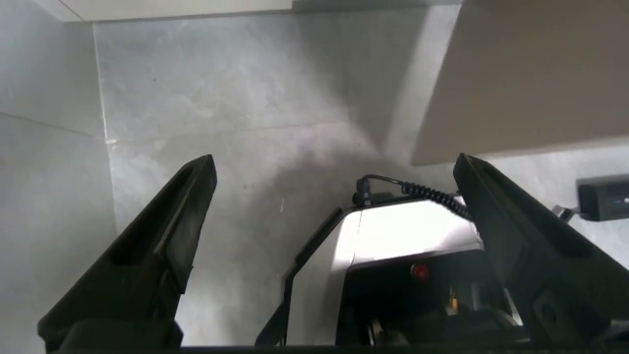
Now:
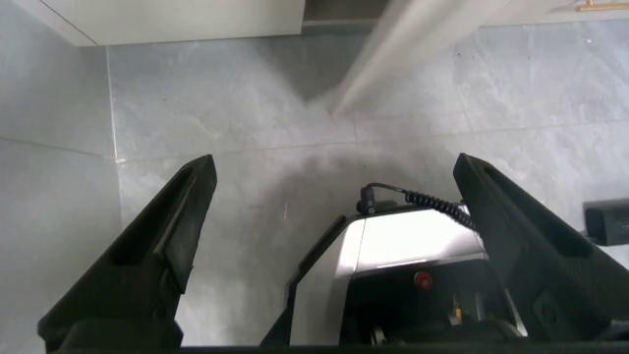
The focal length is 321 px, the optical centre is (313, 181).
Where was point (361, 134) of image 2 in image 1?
[355, 113]
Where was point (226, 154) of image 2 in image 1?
[219, 134]
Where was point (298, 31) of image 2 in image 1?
[289, 6]
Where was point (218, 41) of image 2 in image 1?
[208, 19]
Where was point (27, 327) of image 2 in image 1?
[18, 305]
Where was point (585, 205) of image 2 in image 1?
[578, 181]
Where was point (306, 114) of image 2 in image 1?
[299, 93]
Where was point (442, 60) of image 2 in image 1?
[437, 37]
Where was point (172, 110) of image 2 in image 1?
[163, 90]
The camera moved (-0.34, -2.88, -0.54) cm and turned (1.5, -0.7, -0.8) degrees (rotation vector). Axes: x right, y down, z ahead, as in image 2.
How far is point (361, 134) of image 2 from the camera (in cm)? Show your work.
Same point in image 1: (355, 113)
Lens distortion: small
Corrected for the turn = (355, 113) rotated by (-1.5, 0.7, 0.8) degrees = (360, 122)
Parallax in y = 122 - 134 = -12 px
Pixels from centre = 122 - 181 = -59 px
Depth = (focal length × move down - pixels from centre × move ahead) / parallax = (321 × (-2.88) - (-59) × (-0.54)) / (-12) = (-924.48 - 31.86) / (-12) = -956.34 / (-12) = 79.7 cm
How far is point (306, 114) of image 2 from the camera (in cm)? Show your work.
Same point in image 1: (299, 93)
Lens distortion: small
Corrected for the turn = (299, 93) rotated by (-1.5, 0.7, 0.8) degrees = (304, 102)
Parallax in y = 102 - 114 = -12 px
Pixels from centre = 102 - 181 = -79 px
Depth = (focal length × move down - pixels from centre × move ahead) / parallax = (321 × (-2.88) - (-79) × (-0.54)) / (-12) = (-924.48 - 42.66) / (-12) = -967.14 / (-12) = 80.6 cm
